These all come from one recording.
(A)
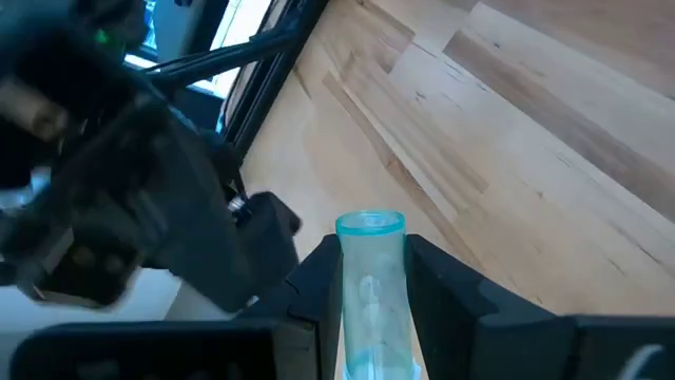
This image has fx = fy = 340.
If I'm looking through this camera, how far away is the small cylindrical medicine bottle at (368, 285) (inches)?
around 4.1 in
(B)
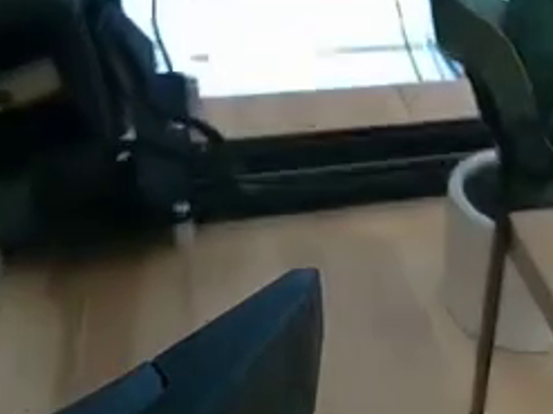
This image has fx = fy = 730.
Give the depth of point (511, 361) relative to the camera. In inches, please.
around 14.5 in
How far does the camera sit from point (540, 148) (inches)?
around 12.7 in
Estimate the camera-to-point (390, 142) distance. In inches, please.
around 21.1 in
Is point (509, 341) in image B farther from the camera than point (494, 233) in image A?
yes
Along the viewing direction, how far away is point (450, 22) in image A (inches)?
around 11.0 in
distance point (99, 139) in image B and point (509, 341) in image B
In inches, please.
around 9.7 in
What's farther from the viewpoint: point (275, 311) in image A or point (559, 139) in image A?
point (559, 139) in image A
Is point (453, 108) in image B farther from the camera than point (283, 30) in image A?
yes
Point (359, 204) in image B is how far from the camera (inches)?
around 19.5 in
